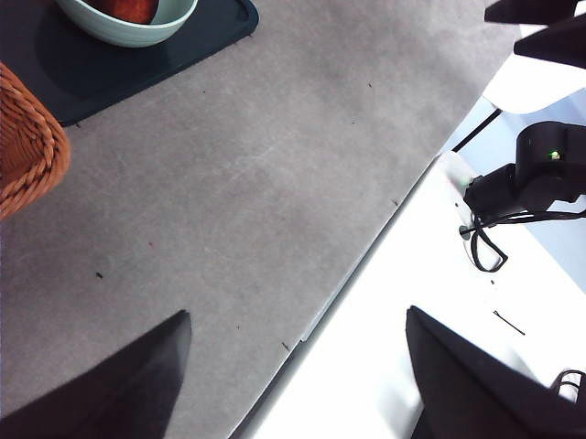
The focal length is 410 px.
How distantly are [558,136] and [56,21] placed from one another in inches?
19.11

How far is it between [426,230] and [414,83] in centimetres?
22.4

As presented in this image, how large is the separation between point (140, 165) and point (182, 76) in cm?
10.7

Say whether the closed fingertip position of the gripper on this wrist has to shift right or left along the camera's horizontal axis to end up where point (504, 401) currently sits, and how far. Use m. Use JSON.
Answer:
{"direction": "right", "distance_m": 0.035}

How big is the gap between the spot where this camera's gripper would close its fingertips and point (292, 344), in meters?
0.250

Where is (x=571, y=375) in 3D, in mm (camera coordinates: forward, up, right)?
(539, -201, 352)

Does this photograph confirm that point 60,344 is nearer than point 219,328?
Yes

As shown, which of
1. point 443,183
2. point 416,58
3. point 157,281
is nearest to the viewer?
point 157,281

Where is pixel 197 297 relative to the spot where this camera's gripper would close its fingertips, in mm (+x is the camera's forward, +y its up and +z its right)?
(210, -33, -83)

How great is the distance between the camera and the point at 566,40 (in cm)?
22.8

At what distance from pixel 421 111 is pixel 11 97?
0.474 metres

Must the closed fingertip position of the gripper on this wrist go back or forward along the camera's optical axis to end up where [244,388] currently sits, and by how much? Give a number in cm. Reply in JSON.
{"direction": "forward", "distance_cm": 20.5}

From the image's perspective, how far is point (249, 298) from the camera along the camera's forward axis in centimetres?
35.5

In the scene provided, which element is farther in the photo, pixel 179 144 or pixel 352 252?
pixel 352 252

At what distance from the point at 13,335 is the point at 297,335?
208mm

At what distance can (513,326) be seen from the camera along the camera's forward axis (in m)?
0.513

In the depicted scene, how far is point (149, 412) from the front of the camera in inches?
3.75

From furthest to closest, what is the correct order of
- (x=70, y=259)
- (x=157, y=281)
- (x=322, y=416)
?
(x=322, y=416) → (x=157, y=281) → (x=70, y=259)

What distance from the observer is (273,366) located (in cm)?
34.5

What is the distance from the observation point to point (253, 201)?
1.275 ft

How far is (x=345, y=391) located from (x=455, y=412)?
0.300 metres

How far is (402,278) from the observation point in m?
0.450

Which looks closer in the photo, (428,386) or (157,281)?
(428,386)

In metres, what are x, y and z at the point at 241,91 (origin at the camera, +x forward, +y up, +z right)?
(0.426, 0.132, -0.060)

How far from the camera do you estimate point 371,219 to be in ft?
1.499

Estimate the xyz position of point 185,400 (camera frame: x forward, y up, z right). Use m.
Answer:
(0.304, -0.131, -0.083)

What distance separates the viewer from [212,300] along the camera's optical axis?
0.339 meters
